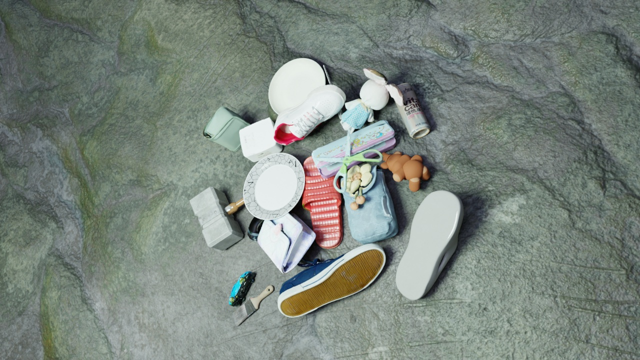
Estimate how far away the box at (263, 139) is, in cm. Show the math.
Edge pixels: (240, 146), (274, 133)
True size across the view ≈ 10.5 cm
Size in the image = sqrt((274 - 240)^2 + (146 - 133)^2) = 36 px
Focal length ≈ 460 px
Depth = focal length * true size / size in the image = 460 * 10.5 / 36 = 134.2 cm
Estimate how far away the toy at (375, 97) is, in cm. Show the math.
Edge pixels: (340, 122), (399, 90)
True size across the view ≈ 17.4 cm
Size in the image = sqrt((399 - 340)^2 + (122 - 90)^2) = 67 px
Depth = focal length * true size / size in the image = 460 * 17.4 / 67 = 119.5 cm
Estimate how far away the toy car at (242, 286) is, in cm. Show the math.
Edge pixels: (250, 271), (232, 306)
True size across the view ≈ 10.7 cm
Size in the image = sqrt((250 - 232)^2 + (306 - 271)^2) = 39 px
Depth = focal length * true size / size in the image = 460 * 10.7 / 39 = 126.2 cm
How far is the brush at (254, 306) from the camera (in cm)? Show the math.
Edge pixels: (233, 320), (273, 286)
True size across the view ≈ 14.3 cm
Size in the image = sqrt((273 - 233)^2 + (320 - 286)^2) = 52 px
Depth = focal length * true size / size in the image = 460 * 14.3 / 52 = 126.5 cm
